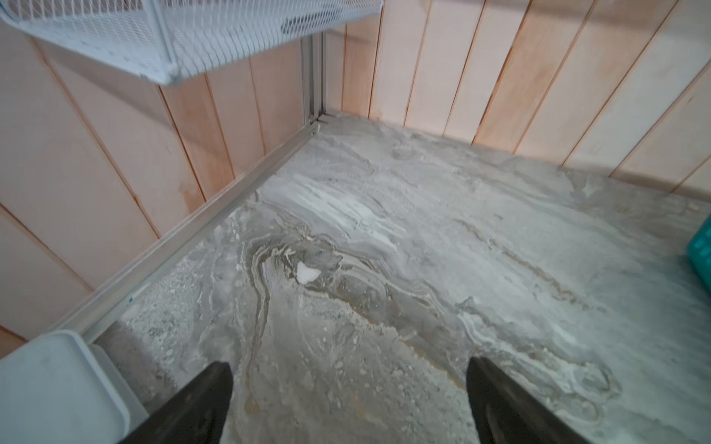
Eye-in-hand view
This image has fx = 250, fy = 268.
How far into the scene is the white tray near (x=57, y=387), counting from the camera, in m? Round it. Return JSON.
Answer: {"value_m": 0.13}
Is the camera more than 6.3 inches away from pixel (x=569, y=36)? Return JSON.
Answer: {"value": true}
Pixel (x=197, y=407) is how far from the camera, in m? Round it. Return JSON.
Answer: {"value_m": 0.07}
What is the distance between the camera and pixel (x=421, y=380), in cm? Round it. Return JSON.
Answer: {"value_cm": 16}
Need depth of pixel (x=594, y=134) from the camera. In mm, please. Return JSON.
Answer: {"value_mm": 342}
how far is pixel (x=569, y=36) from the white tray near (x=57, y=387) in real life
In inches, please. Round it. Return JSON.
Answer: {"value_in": 21}
